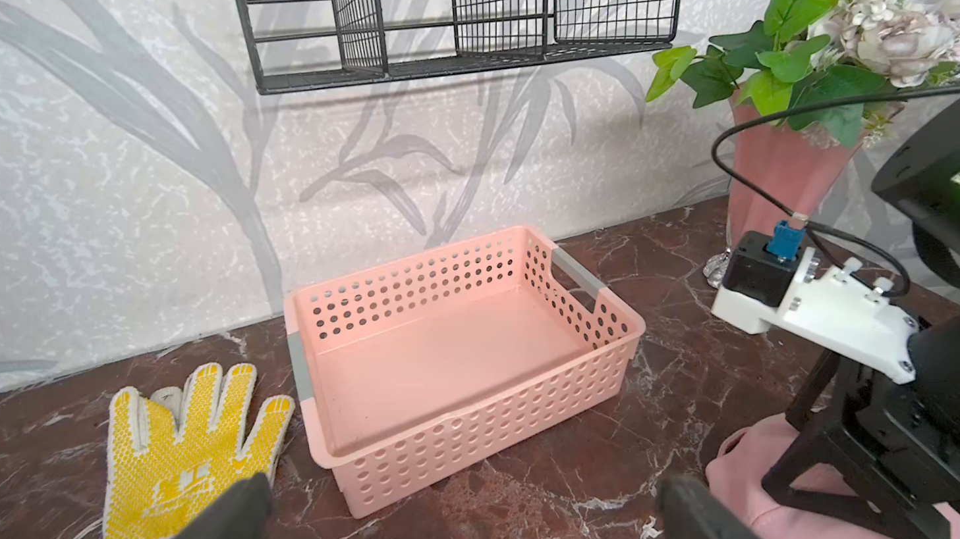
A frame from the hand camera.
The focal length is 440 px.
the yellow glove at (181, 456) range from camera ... 38.6 centimeters
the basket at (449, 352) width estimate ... 29.7 centimeters
